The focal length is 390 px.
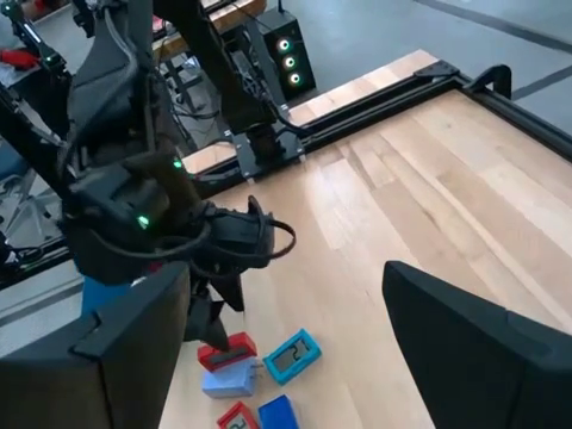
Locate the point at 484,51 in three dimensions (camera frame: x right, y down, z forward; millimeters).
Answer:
(1185, -976, 2397)

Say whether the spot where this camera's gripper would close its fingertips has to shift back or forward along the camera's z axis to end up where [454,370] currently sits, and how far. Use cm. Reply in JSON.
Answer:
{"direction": "back", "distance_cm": 3.1}

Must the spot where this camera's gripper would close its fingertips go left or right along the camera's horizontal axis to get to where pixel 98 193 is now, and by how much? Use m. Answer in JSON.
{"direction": "left", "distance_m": 0.127}

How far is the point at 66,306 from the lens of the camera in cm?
195.7

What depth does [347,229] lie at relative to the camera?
0.586 meters

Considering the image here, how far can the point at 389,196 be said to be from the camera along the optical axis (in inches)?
23.86

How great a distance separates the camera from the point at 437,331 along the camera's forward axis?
8.4cm

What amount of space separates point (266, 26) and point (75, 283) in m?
1.946

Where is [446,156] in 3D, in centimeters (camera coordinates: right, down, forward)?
(25.0, -9.1, 62.5)

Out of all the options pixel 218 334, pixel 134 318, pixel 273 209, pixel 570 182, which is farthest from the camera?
pixel 273 209

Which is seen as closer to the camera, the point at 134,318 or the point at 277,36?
the point at 134,318

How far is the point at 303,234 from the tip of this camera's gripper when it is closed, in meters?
0.498

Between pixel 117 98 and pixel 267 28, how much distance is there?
242.1 centimetres

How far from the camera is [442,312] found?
82 mm

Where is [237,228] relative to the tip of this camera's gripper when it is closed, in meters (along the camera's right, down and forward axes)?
(-0.046, -0.005, 0.242)

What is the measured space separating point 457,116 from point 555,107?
5.156 feet

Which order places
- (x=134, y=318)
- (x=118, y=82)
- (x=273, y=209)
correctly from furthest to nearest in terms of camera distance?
(x=273, y=209) > (x=118, y=82) > (x=134, y=318)

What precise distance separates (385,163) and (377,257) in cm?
19.5

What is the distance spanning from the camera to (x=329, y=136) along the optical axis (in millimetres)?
747

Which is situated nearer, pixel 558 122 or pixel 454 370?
pixel 454 370

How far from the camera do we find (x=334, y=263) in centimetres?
55.0

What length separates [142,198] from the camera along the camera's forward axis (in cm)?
27.0

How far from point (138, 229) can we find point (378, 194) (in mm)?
435

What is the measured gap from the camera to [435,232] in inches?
20.92

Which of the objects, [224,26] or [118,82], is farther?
[224,26]

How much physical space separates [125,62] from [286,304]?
1.172 feet

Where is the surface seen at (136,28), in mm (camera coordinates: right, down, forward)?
(-131, -163, 327)
